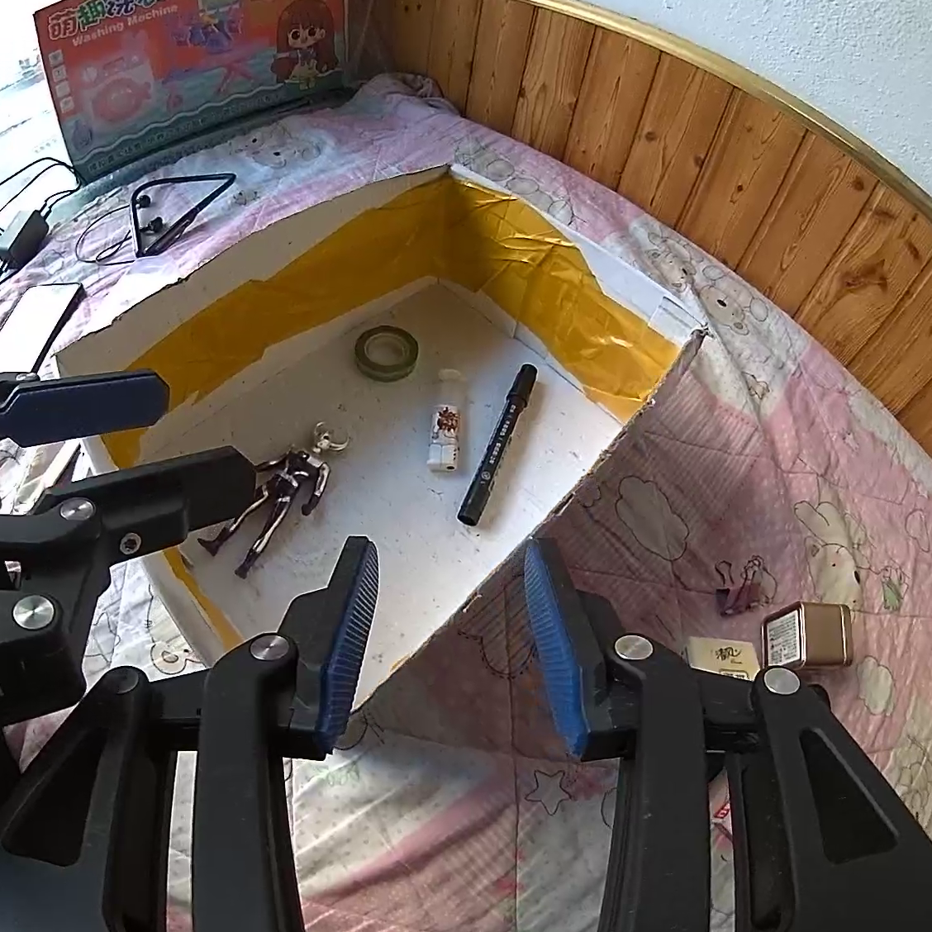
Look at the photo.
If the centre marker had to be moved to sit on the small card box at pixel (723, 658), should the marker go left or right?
Right.
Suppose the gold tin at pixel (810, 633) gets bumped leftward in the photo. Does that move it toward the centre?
Yes.
